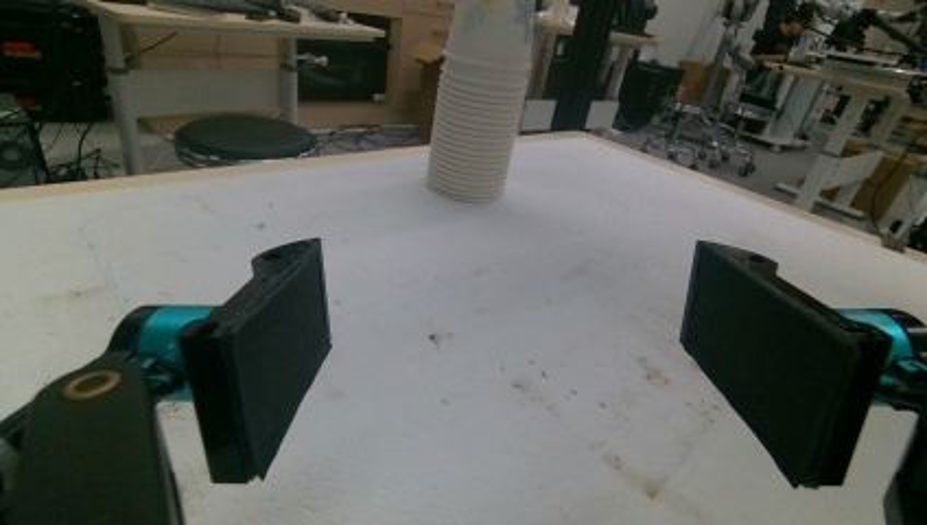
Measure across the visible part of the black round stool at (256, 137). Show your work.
Actual size ≈ 29.9 cm
Opposite edges: (175, 144), (310, 134)
Size in pixels = √((310 − 175)² + (144 − 134)²) = 135 px
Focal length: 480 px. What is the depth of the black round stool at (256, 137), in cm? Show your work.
Depth = focal length × actual size / size in pixels = 480 × 29.9 / 135 = 106.3 cm
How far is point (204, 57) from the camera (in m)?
1.83
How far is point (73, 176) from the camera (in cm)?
159.0
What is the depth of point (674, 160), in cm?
313.8
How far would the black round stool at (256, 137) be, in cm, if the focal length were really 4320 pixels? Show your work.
Depth = focal length × actual size / size in pixels = 4320 × 29.9 / 135 = 956.8 cm
